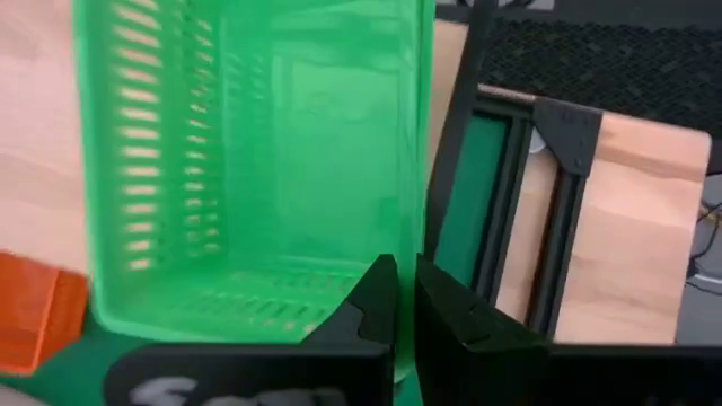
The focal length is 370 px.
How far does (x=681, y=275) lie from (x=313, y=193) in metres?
0.35

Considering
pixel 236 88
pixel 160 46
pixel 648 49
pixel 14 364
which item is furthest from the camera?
pixel 648 49

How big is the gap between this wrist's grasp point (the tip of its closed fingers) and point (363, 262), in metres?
0.08

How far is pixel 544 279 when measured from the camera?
326 millimetres

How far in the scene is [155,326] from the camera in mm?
133

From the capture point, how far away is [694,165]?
1.127 feet

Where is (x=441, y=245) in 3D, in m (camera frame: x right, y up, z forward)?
(0.075, -0.039, 0.348)

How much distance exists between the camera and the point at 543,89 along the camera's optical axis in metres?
0.67

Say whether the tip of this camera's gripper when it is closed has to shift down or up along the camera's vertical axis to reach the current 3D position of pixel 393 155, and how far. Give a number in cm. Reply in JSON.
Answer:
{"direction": "up", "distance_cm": 4.3}

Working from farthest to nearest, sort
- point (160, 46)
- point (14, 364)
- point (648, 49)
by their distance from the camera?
point (648, 49), point (14, 364), point (160, 46)

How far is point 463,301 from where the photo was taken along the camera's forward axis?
0.07m

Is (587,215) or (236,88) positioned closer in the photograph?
(236,88)

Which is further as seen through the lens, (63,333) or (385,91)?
(63,333)

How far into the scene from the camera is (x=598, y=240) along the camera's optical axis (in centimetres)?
34.0

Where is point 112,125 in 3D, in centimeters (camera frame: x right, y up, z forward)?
(-9.7, 3.0, 13.9)

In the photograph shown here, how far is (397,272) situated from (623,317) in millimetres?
337

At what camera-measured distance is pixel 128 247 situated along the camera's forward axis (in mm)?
146

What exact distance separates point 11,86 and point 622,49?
854 millimetres

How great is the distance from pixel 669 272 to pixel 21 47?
53.9 cm

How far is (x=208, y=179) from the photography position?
0.19 m

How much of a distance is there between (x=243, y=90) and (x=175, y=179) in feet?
0.19

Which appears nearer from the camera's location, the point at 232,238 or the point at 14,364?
the point at 232,238

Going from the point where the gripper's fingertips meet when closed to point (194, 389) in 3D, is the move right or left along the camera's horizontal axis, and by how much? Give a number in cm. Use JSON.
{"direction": "left", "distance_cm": 2.7}

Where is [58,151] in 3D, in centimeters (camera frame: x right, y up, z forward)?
(-19.3, 3.3, 22.9)

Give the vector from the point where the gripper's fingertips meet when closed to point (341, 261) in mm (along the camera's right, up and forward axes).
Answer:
(-22, -10, 77)

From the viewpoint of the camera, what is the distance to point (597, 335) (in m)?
0.32

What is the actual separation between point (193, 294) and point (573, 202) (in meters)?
0.33
